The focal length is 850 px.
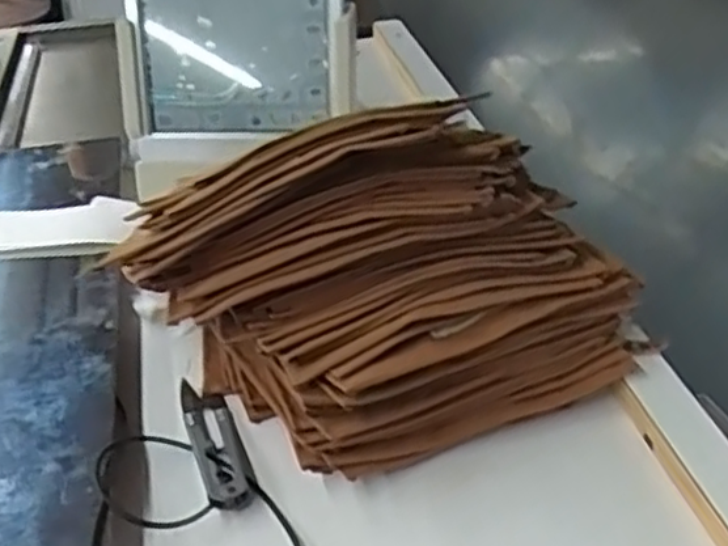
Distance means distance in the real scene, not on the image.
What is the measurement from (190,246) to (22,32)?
0.62 meters

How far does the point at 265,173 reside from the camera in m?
0.41

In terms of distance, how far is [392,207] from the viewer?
16.35 inches

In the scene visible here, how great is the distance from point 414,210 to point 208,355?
6.20 inches

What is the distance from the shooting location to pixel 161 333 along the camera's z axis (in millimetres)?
509

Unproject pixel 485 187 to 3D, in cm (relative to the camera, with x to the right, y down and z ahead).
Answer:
(6.1, -4.3, 42.3)

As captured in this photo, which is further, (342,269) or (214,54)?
(214,54)

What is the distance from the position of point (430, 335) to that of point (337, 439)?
0.07m

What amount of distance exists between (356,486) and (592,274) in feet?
0.53

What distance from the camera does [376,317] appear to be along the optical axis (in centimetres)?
40.4

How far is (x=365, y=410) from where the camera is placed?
1.274ft

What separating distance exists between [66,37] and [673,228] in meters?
1.89

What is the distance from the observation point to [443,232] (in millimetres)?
418

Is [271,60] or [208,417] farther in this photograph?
[271,60]

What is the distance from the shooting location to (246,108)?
585 mm

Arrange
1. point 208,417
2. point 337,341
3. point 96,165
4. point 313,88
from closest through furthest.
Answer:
point 337,341 < point 208,417 < point 313,88 < point 96,165

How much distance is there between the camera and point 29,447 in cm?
41.0

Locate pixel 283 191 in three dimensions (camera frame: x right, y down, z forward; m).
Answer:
(-0.039, -0.039, 0.408)

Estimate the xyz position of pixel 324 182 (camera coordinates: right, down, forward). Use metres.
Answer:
(-0.019, -0.043, 0.408)

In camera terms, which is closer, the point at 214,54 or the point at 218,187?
the point at 218,187

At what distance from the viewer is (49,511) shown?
37.7 cm

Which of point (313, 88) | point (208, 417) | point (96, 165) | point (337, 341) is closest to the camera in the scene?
point (337, 341)

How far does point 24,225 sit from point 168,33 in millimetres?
161
